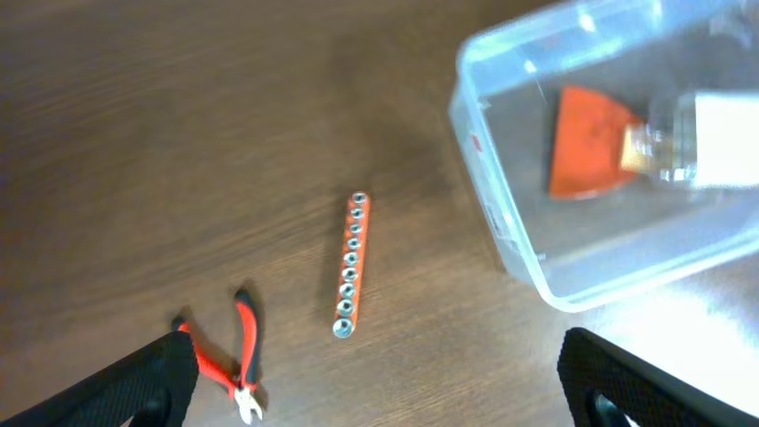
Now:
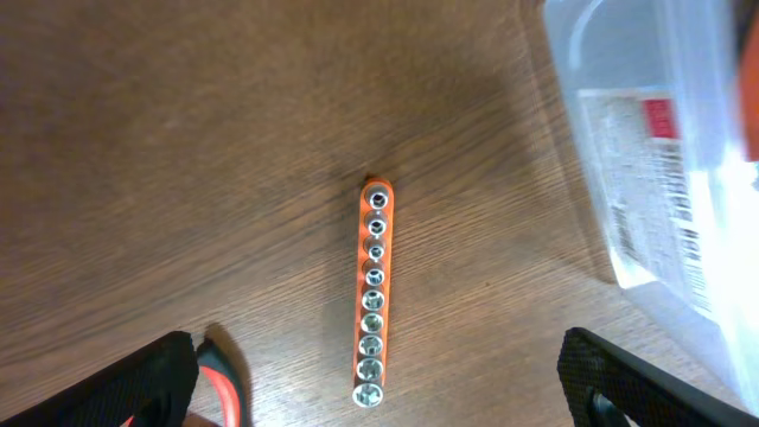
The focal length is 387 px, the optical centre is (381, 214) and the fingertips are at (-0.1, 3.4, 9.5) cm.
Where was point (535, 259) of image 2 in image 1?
[454, 251]
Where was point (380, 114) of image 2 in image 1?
[365, 158]
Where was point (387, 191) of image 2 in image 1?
[365, 196]
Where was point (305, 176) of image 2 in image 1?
[320, 188]
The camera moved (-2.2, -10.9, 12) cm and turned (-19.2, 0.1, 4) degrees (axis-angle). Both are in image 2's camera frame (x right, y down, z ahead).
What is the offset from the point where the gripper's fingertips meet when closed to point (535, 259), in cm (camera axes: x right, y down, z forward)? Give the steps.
Same point in image 1: (454, 251)
Lens distortion: small
Corrected for the turn = (454, 251) rotated by (19.2, -0.1, -4) degrees = (453, 114)
Disparity in y = 114 - 259 = -145 px
Pixels from centre = 114 - 214 = -100 px
Depth = (focal length · move down - pixels from centre · move ahead) / disparity = (387 · (-10.9) - (-100) · 12) / (-145) = (-4218.3 - (-1200)) / (-145) = -3018.3 / (-145) = 20.8 cm
Right of the camera = (x - centre x) · depth / focal length = (535 - 381) · 20.8 / 387 = 8.3 cm
Down from the camera = (y - centre y) · depth / focal length = (259 - 214) · 20.8 / 387 = 2.4 cm
Offset = (right, down, depth) - fingertips = (8.3, 2.4, 20.8) - (-0.1, 3.4, 9.5) = (8.4, -1.0, 11.3) cm
Between the fingers? no
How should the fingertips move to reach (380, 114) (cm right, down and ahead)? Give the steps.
Same point in image 1: (365, 158)
Lens distortion: small
Corrected for the turn = (365, 158) rotated by (19.2, -0.1, -4) degrees = (353, 15)
Disparity in y = 15 - 114 = -99 px
Pixels from centre = 15 - 214 = -199 px
Depth = (focal length · move down - pixels from centre · move ahead) / disparity = (387 · (-10.9) - (-199) · 12) / (-99) = (-4218.3 - (-2388)) / (-99) = -1830.3 / (-99) = 18.5 cm
Right of the camera = (x - centre x) · depth / focal length = (380 - 381) · 18.5 / 387 = 0.0 cm
Down from the camera = (y - centre y) · depth / focal length = (114 - 214) · 18.5 / 387 = -4.8 cm
Offset = (right, down, depth) - fingertips = (0.0, -4.8, 18.5) - (-0.1, 3.4, 9.5) = (0.1, -8.2, 9.0) cm
Between the fingers? no
